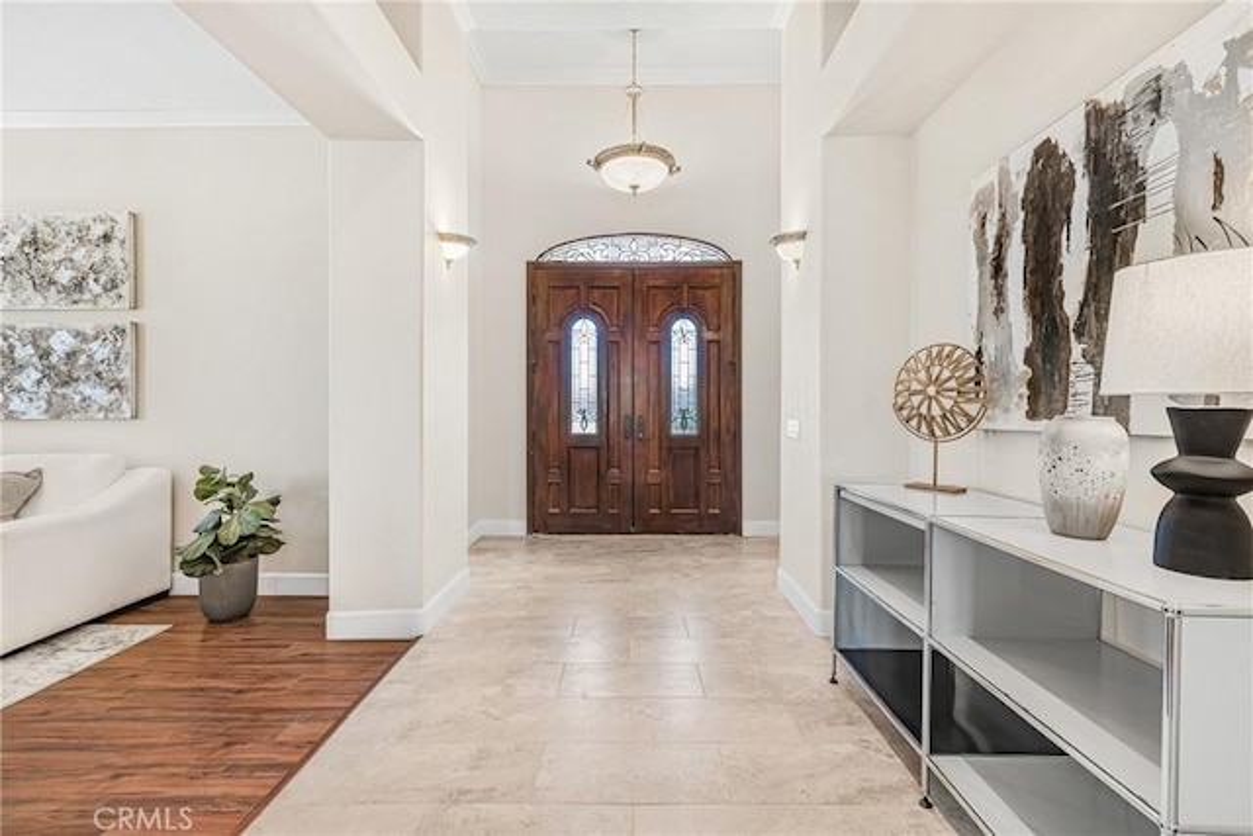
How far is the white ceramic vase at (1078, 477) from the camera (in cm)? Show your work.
Endpoints: (1084, 415), (1084, 540)
Physical size ≈ 32.5 cm
Size in the image = 540 - 415 = 125 px
Focal length ≈ 670 px
Depth = focal length * physical size / size in the image = 670 * 32.5 / 125 = 174.2 cm
